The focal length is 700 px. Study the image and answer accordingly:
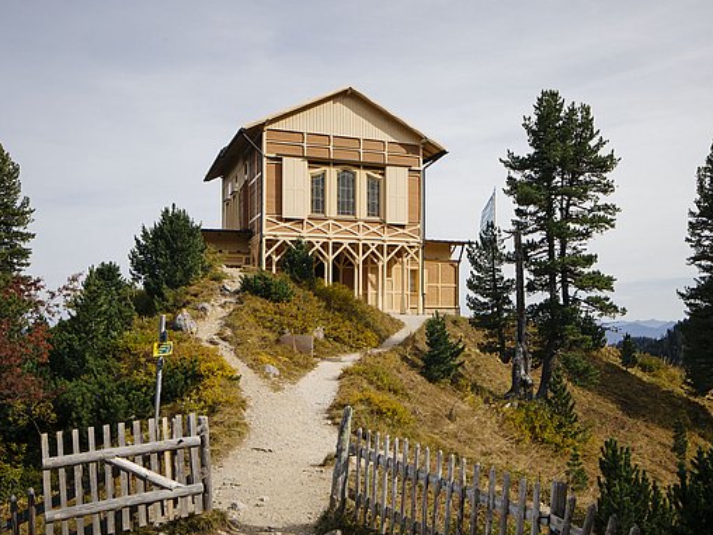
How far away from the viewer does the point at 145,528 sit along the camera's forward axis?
10.2 m

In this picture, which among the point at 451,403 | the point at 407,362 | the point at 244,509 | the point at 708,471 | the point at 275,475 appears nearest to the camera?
the point at 708,471

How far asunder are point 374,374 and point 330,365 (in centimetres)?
282

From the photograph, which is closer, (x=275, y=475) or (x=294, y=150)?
(x=275, y=475)

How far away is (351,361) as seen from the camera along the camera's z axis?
87.6ft

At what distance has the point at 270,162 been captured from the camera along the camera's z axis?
117ft

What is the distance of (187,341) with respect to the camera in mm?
24819

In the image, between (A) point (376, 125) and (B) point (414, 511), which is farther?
(A) point (376, 125)

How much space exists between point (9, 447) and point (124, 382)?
2.90 metres

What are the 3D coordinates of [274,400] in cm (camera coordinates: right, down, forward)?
(-241, 393, 2074)

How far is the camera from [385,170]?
123 feet

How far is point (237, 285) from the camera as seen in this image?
32.6 meters

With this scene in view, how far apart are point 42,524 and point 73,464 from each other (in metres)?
3.10

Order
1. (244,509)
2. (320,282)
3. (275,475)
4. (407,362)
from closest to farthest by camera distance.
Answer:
1. (244,509)
2. (275,475)
3. (407,362)
4. (320,282)

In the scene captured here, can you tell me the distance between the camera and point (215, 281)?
32.9 metres

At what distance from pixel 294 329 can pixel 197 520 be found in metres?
18.5

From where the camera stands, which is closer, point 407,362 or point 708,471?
point 708,471

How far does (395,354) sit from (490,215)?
726cm

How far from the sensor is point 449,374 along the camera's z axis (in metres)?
26.9

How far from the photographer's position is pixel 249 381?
73.8 ft

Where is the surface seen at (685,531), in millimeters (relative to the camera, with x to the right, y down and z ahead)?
(2877, 2309, 5928)

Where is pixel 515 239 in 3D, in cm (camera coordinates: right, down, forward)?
(625, -110, 2695)

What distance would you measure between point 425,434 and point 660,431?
14.9 meters
